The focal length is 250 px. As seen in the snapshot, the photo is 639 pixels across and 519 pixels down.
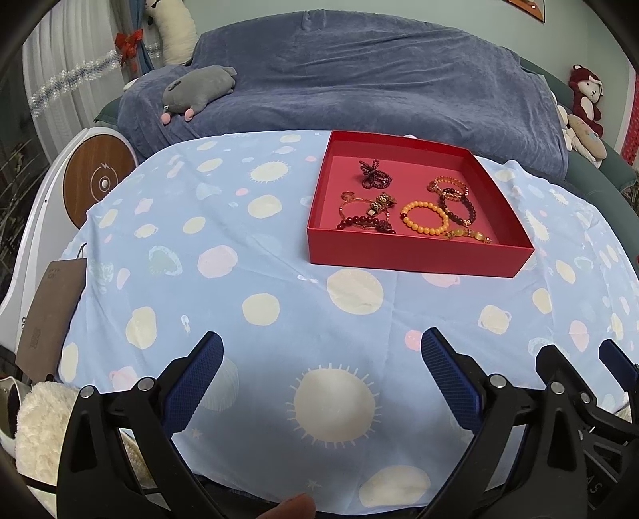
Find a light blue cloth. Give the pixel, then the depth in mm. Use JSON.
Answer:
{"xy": [224, 248], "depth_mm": 260}

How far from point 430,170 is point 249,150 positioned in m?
0.334

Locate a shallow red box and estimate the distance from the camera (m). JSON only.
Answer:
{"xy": [415, 260], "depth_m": 0.218}

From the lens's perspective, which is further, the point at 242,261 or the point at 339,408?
the point at 242,261

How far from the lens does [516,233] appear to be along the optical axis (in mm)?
216

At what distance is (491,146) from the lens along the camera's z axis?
751 millimetres

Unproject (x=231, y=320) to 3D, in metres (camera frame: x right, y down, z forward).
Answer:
(-0.078, 0.054, 0.202)

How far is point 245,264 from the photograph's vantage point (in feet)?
0.802

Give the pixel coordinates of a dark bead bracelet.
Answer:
[459,208]

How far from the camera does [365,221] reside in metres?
0.276

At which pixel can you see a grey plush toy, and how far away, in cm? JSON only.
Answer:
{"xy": [196, 90], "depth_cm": 80.3}

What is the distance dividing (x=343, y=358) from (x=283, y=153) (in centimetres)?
36.3

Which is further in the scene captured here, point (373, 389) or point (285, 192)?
point (285, 192)

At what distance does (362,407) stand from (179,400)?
0.445 feet

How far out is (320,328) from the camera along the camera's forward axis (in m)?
0.199

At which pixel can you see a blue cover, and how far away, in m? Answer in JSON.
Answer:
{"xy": [360, 80], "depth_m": 0.947}

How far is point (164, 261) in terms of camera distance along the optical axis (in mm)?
249

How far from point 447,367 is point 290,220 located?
0.797 feet

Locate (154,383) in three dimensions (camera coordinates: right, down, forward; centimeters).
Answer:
(-5.5, 4.1, 6.0)

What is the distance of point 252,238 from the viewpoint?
0.884 feet

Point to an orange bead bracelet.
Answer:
(424, 218)

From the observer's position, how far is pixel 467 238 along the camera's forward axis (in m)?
0.262

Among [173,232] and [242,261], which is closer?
[242,261]
